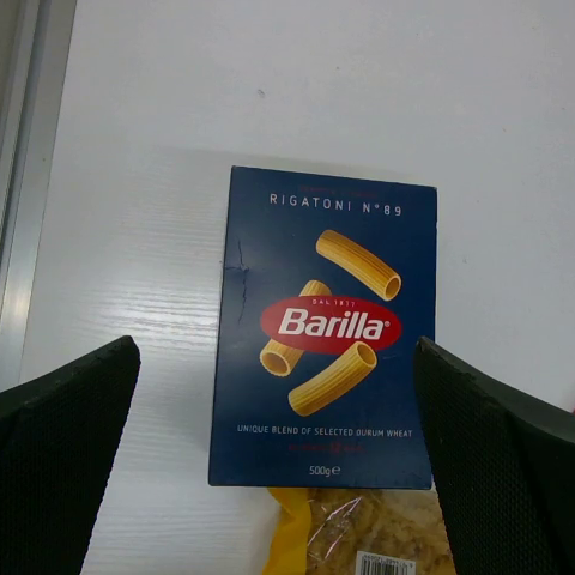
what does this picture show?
a box of barilla rigatoni lies on a white surface between two dark gripper fingers, with a clear and yellow bag of something partly under or beside it.

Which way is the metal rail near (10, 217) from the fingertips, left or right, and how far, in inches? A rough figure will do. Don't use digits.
Eight inches left.

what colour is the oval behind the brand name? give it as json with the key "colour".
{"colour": "red"}

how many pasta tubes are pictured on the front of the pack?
three pasta tubes

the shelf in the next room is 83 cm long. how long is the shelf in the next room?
83 cm

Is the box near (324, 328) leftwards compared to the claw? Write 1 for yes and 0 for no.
0

